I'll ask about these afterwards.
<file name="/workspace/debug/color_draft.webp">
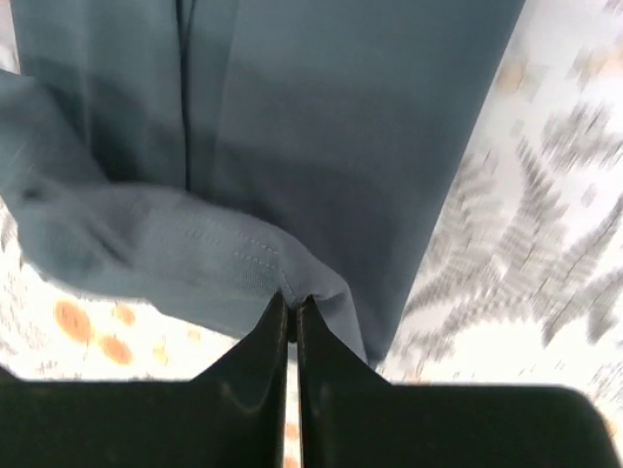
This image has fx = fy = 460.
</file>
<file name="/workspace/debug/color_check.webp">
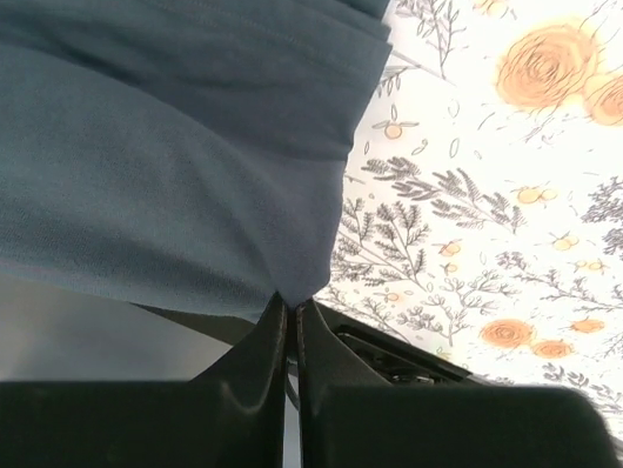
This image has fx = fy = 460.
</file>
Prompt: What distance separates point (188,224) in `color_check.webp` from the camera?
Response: 158 mm

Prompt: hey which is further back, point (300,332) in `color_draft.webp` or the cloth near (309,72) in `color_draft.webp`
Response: the cloth near (309,72) in `color_draft.webp`

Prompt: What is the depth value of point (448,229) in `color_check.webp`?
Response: 301 mm

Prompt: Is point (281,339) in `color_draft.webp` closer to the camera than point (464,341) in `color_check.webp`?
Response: yep

